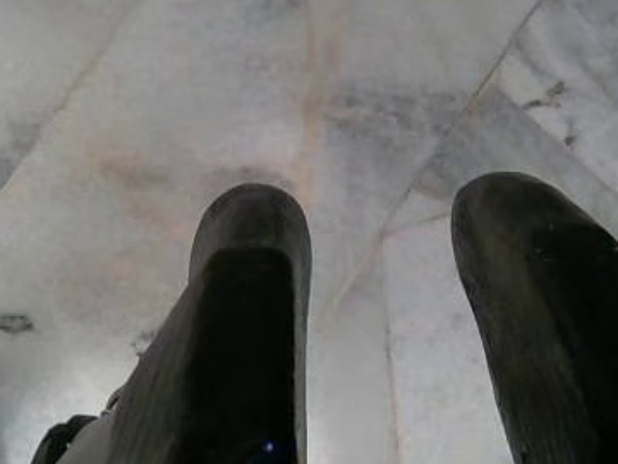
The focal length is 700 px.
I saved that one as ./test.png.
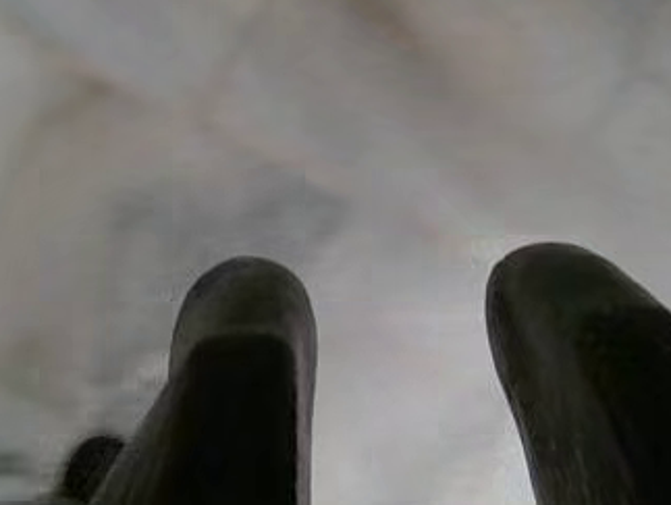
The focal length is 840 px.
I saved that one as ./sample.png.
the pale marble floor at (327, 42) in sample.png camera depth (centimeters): 65.8
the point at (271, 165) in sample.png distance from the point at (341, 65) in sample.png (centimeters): 9.5
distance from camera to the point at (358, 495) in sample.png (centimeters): 64.1
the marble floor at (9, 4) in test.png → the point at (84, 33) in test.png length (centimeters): 7.7
